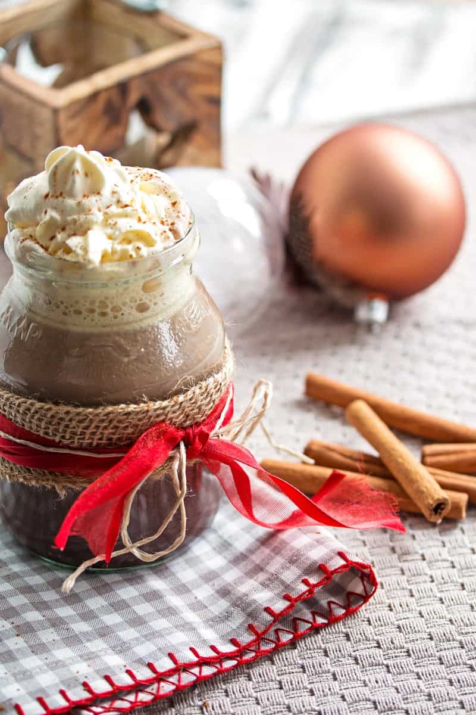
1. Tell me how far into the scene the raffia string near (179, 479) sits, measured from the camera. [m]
0.449m
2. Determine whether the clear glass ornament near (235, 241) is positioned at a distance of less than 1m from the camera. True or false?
true
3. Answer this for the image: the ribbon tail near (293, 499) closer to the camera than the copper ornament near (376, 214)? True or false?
true
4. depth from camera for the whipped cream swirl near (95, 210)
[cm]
41.5cm
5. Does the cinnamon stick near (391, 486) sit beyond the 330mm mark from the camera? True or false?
true
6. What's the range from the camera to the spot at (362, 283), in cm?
60.3cm
